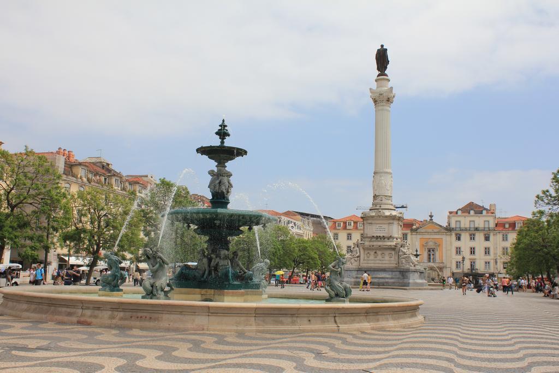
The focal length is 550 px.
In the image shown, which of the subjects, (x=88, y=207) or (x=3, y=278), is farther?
(x=88, y=207)

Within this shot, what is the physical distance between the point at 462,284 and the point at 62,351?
3402cm

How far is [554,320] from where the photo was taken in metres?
16.0

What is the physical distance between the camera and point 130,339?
27.7 feet

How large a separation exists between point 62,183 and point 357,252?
93.0 ft

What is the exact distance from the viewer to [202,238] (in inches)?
1652

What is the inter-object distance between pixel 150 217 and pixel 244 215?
34.7 metres

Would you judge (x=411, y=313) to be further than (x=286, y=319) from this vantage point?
Yes

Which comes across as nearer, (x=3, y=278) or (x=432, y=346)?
(x=432, y=346)

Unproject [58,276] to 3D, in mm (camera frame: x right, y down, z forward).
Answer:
(-13444, 5437, 33125)

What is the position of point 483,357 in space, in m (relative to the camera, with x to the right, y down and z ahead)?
(3.01, 2.53, 8.06)

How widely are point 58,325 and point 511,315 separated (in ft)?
45.0

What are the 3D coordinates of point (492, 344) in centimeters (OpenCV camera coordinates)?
(374, 277, 959)

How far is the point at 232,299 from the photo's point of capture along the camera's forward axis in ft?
43.4

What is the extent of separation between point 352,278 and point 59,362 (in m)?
34.3

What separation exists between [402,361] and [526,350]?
2899 mm

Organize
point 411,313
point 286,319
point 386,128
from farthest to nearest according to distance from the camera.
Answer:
point 386,128
point 411,313
point 286,319

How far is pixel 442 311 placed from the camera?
677 inches

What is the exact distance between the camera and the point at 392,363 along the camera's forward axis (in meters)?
7.19

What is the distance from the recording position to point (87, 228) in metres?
38.0

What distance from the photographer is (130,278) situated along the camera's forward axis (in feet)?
171

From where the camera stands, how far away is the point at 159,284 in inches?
460

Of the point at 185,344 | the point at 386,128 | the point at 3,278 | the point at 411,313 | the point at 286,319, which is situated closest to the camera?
the point at 185,344
